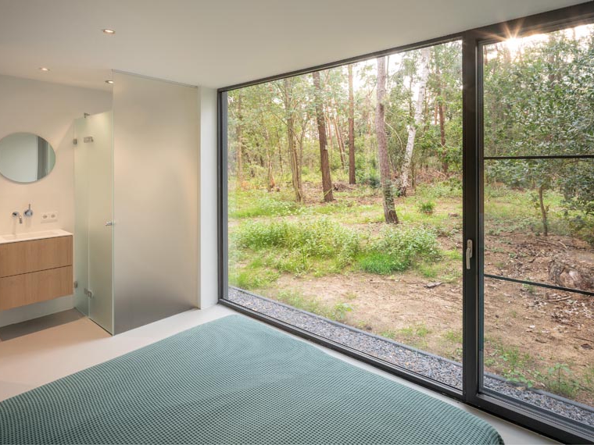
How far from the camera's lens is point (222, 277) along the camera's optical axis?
168 inches

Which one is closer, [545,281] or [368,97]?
[545,281]

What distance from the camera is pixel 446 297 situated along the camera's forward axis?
11.1 ft

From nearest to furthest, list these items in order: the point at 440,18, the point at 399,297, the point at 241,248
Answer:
1. the point at 440,18
2. the point at 399,297
3. the point at 241,248

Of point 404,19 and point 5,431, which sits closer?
point 5,431

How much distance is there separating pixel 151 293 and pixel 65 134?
6.41 feet

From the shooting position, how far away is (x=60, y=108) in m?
3.88

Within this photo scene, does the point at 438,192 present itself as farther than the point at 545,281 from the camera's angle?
Yes

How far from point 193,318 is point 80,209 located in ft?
5.49

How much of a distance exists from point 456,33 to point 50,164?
3913 millimetres

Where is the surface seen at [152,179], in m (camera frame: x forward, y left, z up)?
(3.65, 1.43, 0.43)

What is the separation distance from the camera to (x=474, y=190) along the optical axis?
2375 millimetres

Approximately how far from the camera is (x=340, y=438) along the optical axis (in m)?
1.38

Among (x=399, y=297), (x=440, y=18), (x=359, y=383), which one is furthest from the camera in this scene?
(x=399, y=297)

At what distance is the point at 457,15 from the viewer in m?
2.13

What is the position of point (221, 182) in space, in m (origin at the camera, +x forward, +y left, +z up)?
(4.18, 0.85, 0.45)

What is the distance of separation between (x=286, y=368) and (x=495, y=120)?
1.92 m

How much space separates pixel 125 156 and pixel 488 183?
3.02 m

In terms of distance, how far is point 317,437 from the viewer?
54.5 inches

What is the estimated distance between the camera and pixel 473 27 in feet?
7.59

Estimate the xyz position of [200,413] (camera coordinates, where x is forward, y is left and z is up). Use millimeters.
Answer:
(1510, 393, -778)

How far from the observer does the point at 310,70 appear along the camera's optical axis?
3.27 m

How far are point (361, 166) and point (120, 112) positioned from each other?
2371 millimetres
